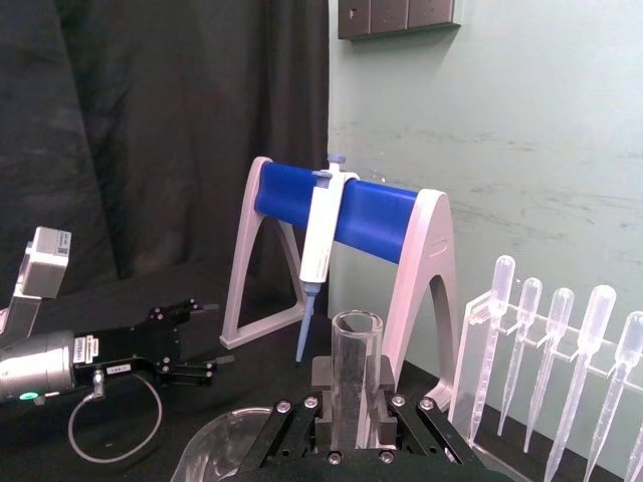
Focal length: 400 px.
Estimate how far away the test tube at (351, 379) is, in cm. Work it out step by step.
Actual size ≈ 1.7 cm
Endpoints: (331, 379), (378, 380)
Size in pixels = √((378 − 331)² + (380 − 379)²) = 47 px
Distance = focal length × actual size / size in pixels = 400 × 1.7 / 47 = 14.5 cm
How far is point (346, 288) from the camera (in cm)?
109.8
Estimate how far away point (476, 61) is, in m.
0.678
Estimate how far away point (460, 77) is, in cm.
70.6
